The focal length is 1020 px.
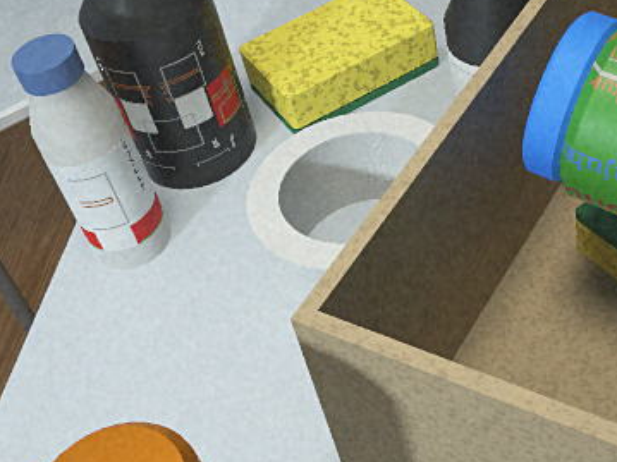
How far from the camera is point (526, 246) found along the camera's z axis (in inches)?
19.51

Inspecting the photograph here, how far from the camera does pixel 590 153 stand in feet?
1.18

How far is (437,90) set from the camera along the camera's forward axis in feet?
1.96

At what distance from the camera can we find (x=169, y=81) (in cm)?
52.8

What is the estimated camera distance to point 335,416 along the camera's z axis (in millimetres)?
377

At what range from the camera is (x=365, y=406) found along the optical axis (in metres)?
0.36

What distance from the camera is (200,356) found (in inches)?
19.51

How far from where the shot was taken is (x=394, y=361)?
1.056 feet
